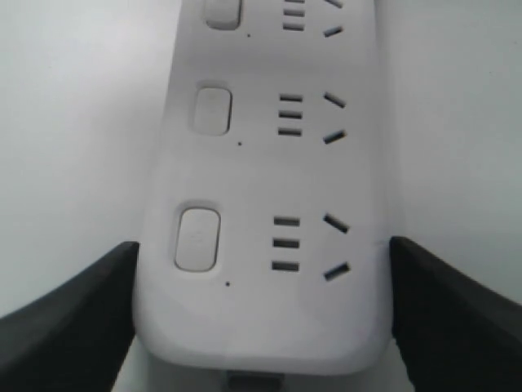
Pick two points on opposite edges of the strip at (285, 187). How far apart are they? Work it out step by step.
True span ≈ 6.5 cm
Endpoints: (151, 187), (381, 187)
Apparent span = 381 - 151 = 230 px
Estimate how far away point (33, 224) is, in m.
0.147
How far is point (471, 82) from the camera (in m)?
0.179
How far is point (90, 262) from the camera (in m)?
0.143
